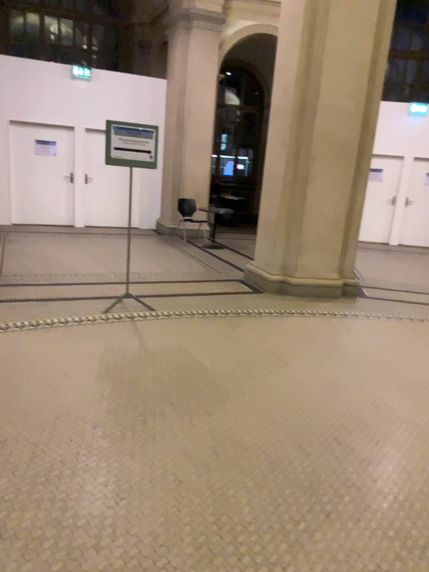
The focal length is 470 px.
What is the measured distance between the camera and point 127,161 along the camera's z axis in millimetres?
4484

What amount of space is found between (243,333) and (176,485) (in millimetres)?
2274

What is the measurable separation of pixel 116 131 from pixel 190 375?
2427 mm

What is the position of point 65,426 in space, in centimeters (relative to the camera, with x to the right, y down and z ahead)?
(-85, 84, 269)

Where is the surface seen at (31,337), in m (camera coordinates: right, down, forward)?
(-1.52, 0.48, 3.94)

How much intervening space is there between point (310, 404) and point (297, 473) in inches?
30.5

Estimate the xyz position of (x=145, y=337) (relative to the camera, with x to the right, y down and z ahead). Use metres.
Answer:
(-0.60, 0.51, 4.14)

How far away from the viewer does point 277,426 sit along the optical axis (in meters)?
2.84

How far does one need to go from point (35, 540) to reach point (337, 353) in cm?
288

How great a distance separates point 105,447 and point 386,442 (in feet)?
5.31

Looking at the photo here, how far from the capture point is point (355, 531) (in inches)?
81.0

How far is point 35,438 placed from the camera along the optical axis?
8.42 feet

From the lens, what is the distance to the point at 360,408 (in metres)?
3.14

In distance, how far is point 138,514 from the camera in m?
2.06

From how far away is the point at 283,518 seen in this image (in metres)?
2.10

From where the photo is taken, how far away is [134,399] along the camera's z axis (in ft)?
9.93

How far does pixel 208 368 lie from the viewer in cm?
357

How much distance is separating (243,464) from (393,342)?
2.60 m
